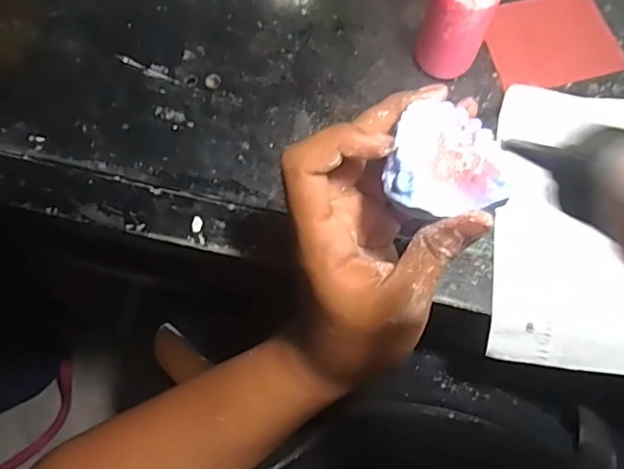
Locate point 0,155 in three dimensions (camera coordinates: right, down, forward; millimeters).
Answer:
(-200, -51, 362)

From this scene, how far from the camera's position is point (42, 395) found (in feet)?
3.372

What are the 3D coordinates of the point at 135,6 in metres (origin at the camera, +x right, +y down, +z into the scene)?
(-0.126, -0.165, 0.404)

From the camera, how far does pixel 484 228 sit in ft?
0.831

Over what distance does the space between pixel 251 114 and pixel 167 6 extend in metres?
0.108

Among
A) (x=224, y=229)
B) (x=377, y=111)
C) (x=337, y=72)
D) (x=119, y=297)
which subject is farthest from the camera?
(x=119, y=297)

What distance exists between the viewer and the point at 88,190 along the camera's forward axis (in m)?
0.357

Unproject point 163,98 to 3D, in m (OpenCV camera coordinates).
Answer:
(-0.100, -0.092, 0.378)

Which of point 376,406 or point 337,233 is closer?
point 337,233

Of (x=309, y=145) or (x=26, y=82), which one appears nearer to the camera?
(x=309, y=145)

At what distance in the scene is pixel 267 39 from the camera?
0.396 metres

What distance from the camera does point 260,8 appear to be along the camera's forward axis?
404 mm

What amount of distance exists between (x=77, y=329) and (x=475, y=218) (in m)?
0.848

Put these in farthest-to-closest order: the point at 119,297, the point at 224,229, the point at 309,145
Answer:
the point at 119,297 > the point at 224,229 > the point at 309,145

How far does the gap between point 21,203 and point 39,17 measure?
141 millimetres

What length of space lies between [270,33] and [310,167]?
18.7 cm

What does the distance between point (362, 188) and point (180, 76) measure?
17.1 cm

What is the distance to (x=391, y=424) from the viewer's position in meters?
0.352

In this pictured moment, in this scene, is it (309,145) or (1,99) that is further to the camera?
(1,99)

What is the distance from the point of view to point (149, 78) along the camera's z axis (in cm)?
38.1

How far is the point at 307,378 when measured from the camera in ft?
1.018

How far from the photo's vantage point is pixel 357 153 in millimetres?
251

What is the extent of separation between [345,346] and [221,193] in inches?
5.32
